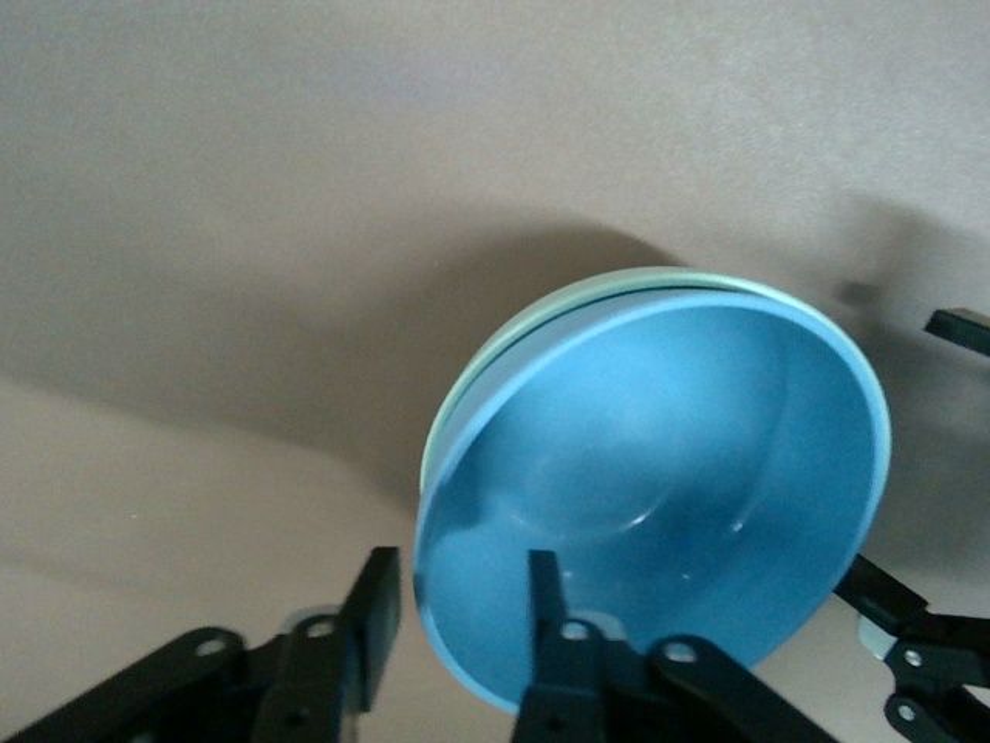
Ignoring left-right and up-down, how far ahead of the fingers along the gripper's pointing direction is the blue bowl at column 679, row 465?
~4.0 cm
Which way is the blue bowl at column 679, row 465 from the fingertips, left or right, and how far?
Right by 7.1 cm
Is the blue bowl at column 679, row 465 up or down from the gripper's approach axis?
Up
